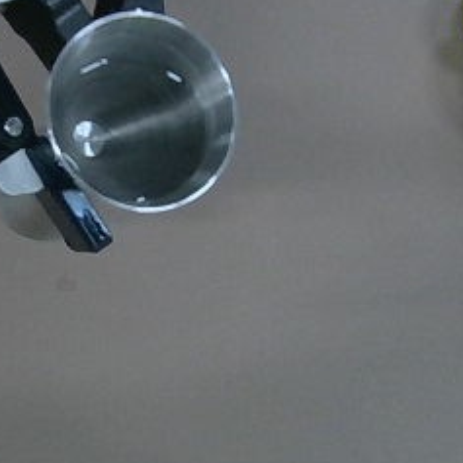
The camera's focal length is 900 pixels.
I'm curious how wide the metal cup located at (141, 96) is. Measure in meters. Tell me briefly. The metal cup located at (141, 96) is approximately 0.046 metres in width.
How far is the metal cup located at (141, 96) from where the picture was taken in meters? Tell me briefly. From the lens, the metal cup located at (141, 96) is about 0.240 metres away.
